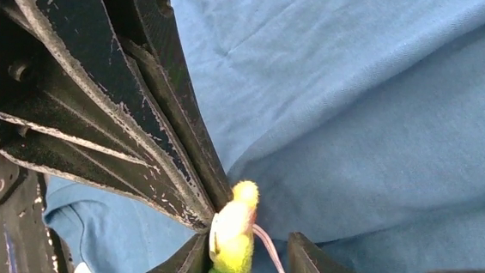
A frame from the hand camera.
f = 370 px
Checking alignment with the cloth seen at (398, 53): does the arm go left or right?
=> It's right for the cloth seen at (398, 53).
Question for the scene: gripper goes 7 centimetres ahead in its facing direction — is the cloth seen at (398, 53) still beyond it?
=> Yes.
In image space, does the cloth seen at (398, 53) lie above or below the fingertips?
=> In the picture, the cloth seen at (398, 53) is above the fingertips.
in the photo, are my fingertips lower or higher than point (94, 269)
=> The fingertips are higher in the photo.
